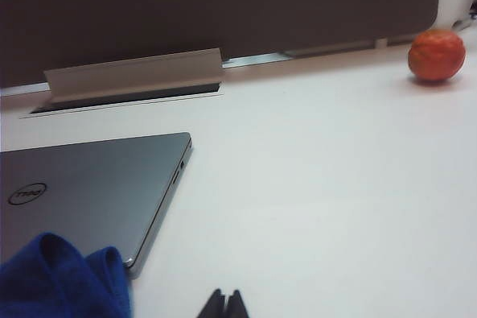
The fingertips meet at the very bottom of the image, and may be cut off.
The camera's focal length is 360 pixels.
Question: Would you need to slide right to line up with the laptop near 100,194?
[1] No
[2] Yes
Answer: [1] No

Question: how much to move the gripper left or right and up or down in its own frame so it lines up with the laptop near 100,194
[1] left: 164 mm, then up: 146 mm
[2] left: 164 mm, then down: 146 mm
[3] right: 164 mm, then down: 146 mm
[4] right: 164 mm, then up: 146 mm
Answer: [2] left: 164 mm, then down: 146 mm

